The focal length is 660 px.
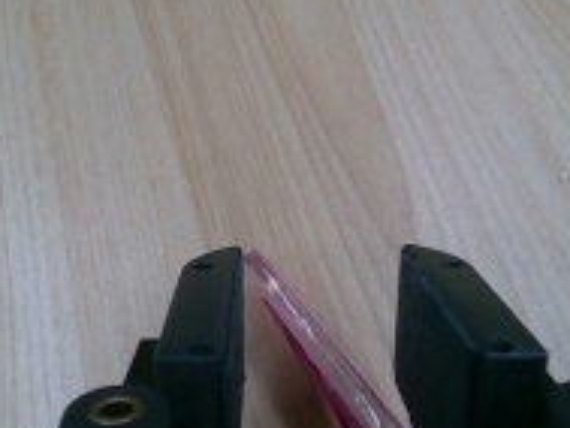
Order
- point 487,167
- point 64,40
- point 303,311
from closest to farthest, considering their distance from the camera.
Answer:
point 303,311
point 487,167
point 64,40

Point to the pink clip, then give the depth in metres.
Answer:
(333, 384), 0.114 metres

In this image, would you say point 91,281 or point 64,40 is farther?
point 64,40

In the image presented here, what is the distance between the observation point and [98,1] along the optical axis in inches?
6.75

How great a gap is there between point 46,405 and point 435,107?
0.342 feet

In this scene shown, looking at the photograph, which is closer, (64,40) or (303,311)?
(303,311)

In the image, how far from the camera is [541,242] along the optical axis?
133 millimetres

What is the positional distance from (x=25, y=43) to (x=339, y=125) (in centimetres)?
8.1

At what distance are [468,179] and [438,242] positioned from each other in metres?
0.02

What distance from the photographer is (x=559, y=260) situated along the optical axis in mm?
131

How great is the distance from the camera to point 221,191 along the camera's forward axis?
14.0 centimetres

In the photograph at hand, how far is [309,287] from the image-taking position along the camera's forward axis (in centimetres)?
12.8

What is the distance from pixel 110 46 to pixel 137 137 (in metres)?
0.03

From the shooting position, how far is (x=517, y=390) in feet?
0.23

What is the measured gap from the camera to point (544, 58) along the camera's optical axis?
161 millimetres

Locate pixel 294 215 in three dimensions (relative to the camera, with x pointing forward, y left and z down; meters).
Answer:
(0.137, -0.002, 0.000)

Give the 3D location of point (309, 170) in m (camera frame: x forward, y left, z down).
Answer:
(0.143, -0.005, -0.009)

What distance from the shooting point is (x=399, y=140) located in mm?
148
